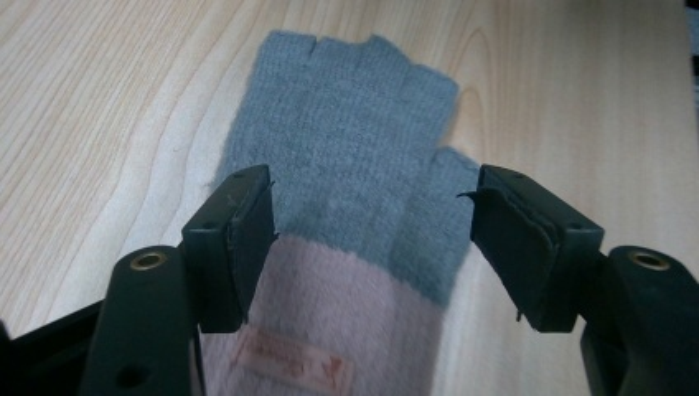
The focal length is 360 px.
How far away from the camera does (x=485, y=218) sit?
90 mm

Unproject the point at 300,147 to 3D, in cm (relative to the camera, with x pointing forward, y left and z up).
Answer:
(13.1, 1.8, 1.9)

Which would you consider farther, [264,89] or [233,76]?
[233,76]

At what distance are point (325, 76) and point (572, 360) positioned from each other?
0.148 m

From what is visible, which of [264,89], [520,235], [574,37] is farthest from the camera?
[574,37]

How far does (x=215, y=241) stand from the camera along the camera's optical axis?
0.065 metres

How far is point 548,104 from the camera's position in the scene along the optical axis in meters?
0.178

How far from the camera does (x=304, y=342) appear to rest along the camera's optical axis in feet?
0.311

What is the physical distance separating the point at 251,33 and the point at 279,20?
0.65 inches

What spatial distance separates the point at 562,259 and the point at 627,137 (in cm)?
15.3

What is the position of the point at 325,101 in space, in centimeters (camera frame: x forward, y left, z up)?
(14.2, 1.0, 3.8)

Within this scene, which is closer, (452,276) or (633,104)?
(452,276)

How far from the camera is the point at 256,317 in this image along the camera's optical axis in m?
0.097

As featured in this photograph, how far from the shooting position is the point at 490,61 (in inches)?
7.25

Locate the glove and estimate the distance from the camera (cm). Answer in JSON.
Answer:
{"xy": [347, 188], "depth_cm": 12.3}

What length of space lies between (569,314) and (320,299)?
0.199ft

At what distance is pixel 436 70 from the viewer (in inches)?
6.48

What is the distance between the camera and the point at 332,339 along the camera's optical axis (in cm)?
9.7
